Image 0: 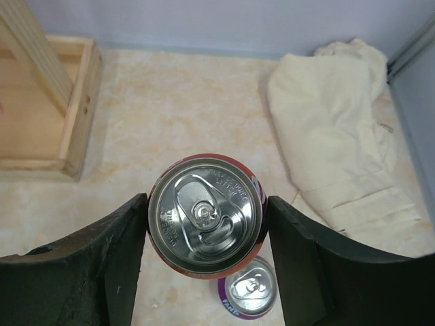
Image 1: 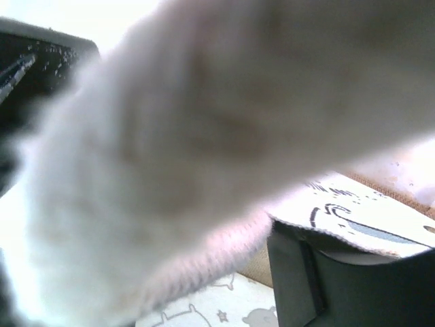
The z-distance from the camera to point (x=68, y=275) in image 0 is 6 centimeters.
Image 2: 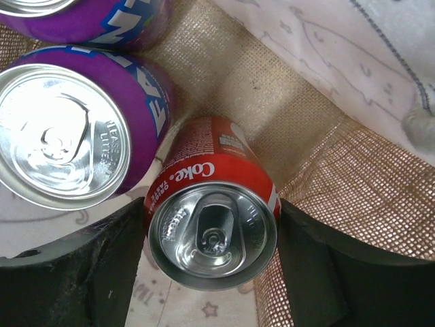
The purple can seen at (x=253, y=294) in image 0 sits 26 centimeters from the camera.
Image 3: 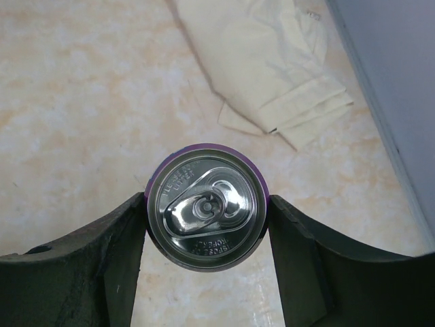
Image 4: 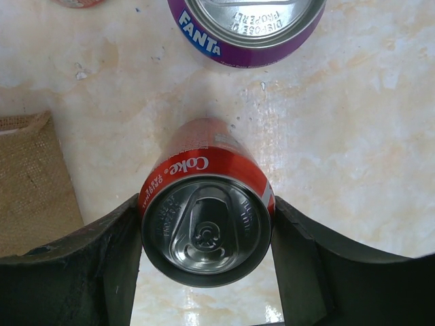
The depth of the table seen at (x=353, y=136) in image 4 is 23 centimeters.
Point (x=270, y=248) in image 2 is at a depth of 11 centimeters.
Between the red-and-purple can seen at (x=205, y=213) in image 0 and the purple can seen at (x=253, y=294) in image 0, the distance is 18 centimeters.
